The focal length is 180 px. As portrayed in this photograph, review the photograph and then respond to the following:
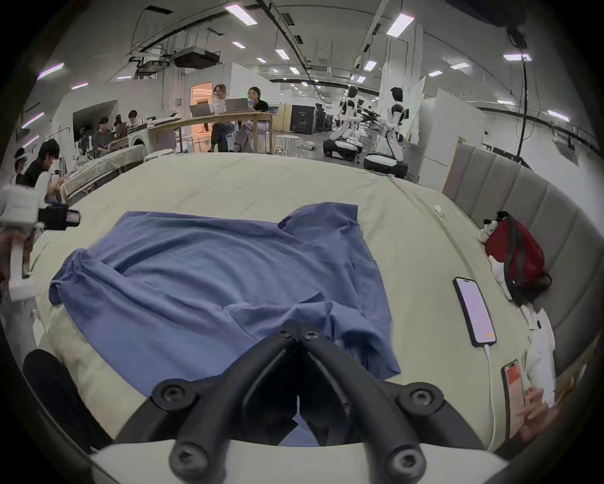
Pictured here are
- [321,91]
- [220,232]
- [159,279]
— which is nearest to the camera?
[159,279]

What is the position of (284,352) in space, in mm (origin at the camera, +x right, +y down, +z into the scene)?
(-9, 53, 76)

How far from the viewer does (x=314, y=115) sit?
6445mm

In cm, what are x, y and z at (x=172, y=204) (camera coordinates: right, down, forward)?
(-35.9, -10.4, 40.4)

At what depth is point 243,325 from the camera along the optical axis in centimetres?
19.1

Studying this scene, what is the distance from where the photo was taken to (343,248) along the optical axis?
304 millimetres

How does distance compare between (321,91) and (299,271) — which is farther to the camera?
(321,91)

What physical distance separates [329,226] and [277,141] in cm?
255.7

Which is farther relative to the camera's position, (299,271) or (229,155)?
(229,155)

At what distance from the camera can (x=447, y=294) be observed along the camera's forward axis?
258mm

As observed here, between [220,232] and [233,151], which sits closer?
[220,232]

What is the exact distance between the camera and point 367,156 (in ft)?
8.357

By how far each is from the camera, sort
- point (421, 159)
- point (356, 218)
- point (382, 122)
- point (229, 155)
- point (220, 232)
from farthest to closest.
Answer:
point (421, 159) > point (382, 122) > point (229, 155) > point (356, 218) > point (220, 232)

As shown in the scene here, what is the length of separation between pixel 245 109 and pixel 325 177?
1774mm

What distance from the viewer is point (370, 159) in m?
2.450

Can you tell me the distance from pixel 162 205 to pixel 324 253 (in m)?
0.456

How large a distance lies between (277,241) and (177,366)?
0.248 meters

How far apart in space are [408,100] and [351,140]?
1.565 m

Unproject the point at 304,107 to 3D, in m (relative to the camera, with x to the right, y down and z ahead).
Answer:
(0.117, -5.732, 6.225)

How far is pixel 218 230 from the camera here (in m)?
0.329

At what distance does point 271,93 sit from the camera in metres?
5.911

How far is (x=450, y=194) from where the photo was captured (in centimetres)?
74.7

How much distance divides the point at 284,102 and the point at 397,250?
8.492 m
